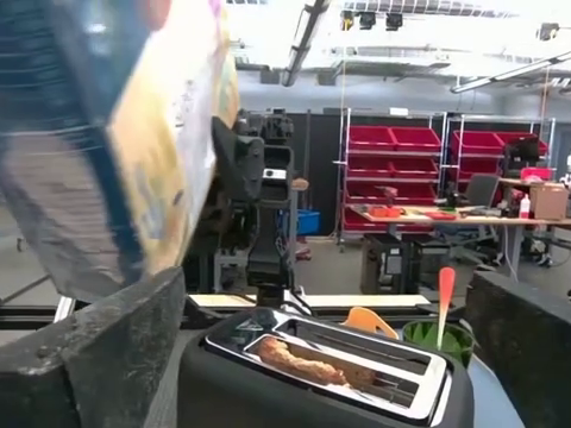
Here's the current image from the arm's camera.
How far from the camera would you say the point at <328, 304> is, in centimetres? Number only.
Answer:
77.0
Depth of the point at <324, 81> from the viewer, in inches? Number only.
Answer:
177.6
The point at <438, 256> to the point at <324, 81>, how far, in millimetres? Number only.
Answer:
2592
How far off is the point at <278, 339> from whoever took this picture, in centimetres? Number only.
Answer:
31.8
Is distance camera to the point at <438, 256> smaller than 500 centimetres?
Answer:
yes
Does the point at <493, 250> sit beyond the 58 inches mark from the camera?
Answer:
yes
